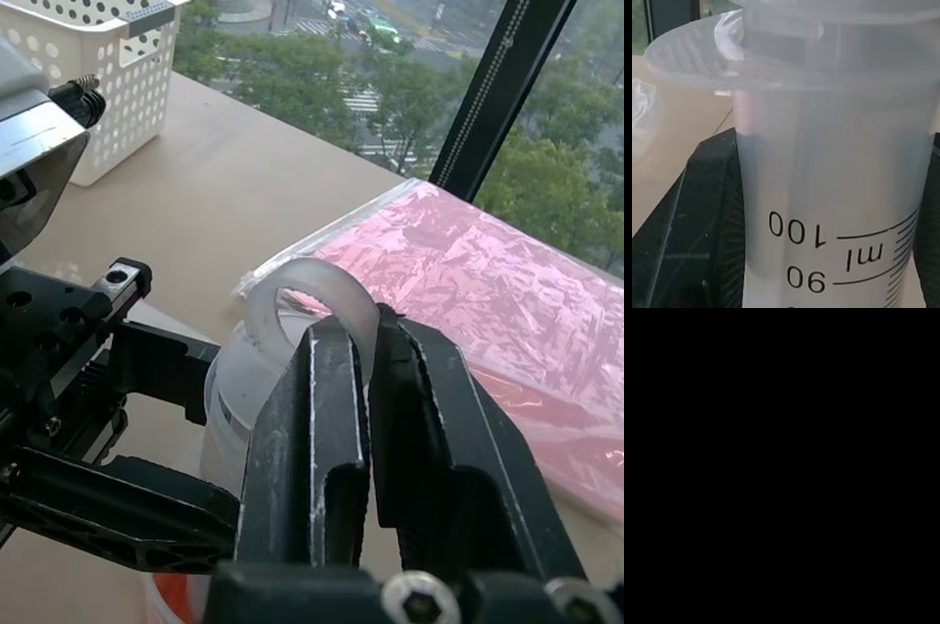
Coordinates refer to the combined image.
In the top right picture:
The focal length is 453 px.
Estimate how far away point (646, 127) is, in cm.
38.5
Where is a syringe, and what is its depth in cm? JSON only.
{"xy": [833, 216], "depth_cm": 7.4}
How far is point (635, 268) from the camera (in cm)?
6.1
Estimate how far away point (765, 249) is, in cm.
8.2
